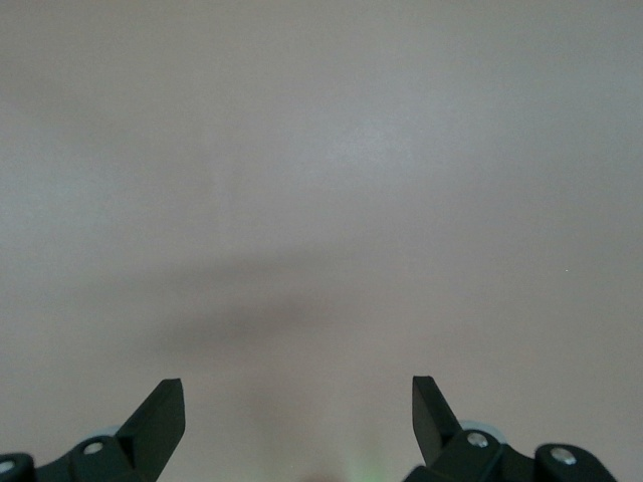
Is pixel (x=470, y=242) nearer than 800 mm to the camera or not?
yes
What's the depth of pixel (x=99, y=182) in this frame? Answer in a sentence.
That's 641 mm.
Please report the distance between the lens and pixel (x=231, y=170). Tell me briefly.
Maybe 639 mm.
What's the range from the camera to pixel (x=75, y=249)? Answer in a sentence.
The depth is 657 mm.
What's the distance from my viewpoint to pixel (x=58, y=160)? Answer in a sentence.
I'd say 636 mm.
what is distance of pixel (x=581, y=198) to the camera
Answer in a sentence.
It's about 640 mm away.
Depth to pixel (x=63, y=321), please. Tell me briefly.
675 mm or so.
